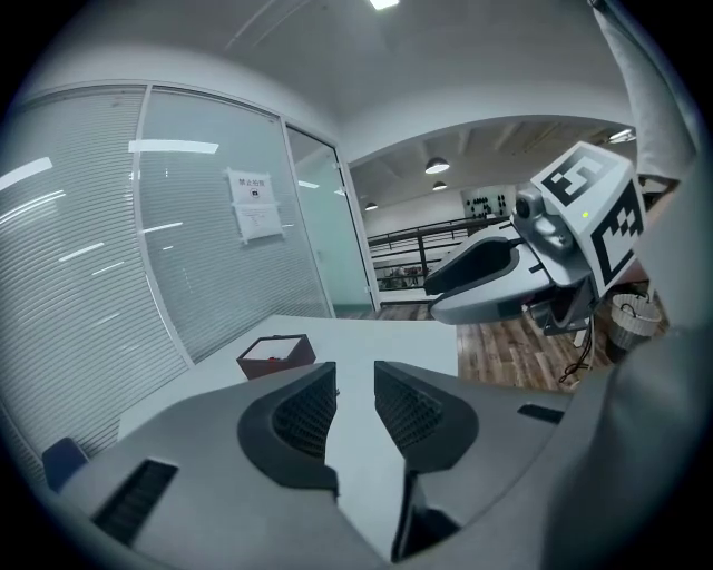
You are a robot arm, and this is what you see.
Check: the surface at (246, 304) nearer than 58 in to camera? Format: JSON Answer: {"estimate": true}
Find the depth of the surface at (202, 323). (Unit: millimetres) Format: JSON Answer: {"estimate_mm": 651}
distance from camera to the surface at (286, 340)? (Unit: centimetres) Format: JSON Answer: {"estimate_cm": 50.4}
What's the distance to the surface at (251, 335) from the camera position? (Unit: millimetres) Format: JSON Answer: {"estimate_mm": 772}
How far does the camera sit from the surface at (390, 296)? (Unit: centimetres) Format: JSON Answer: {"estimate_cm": 256.0}
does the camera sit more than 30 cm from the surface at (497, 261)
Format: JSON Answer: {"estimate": false}
